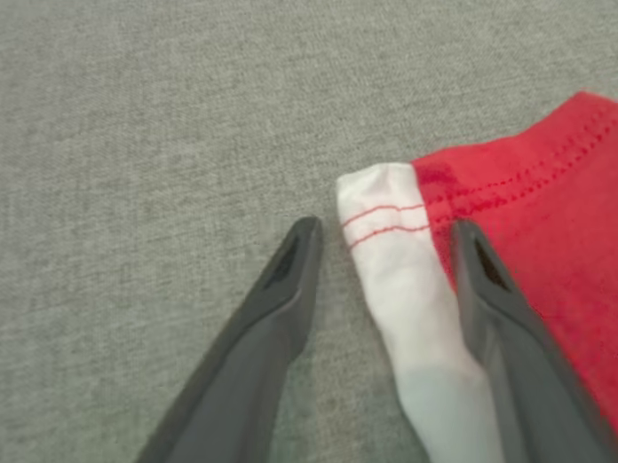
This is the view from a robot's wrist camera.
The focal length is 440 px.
Distance between point <452, 418> and point <509, 162> please
[millimeters]
62
Distance between point <68, 333> and point <323, 2> please
[millimeters]
121
Distance between point <315, 433> and point <46, 237> please
[millimeters]
78
Please report the distance between the lens and point <509, 162>. [millimeters]
104
